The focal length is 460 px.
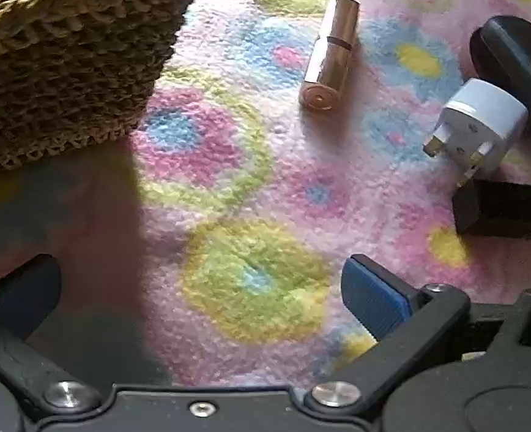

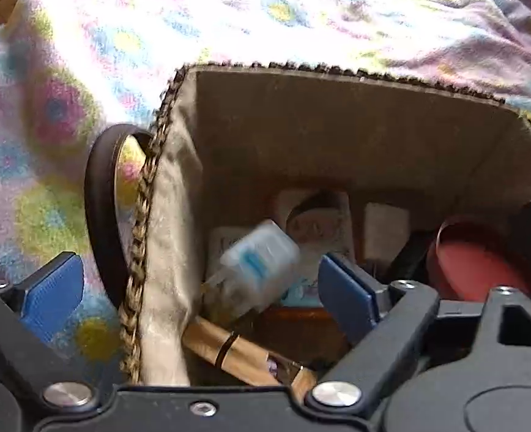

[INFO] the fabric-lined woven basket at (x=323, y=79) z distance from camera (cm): 24.5
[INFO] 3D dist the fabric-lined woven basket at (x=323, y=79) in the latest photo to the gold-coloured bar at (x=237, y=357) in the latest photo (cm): 15.3
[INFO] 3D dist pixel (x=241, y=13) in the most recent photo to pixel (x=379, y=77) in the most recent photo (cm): 25.4
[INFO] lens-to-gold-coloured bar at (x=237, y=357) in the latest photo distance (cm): 20.1
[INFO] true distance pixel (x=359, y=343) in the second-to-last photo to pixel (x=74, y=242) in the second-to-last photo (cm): 11.2
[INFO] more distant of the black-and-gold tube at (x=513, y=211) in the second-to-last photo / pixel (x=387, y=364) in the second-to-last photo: black-and-gold tube at (x=513, y=211) in the second-to-last photo
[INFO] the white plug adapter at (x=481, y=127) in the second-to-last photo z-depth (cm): 18.7
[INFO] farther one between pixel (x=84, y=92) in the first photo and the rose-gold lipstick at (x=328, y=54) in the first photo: rose-gold lipstick at (x=328, y=54) in the first photo
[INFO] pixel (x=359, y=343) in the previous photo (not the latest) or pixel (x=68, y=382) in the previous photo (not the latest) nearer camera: pixel (x=68, y=382) in the previous photo (not the latest)
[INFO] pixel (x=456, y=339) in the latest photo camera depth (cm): 9.5
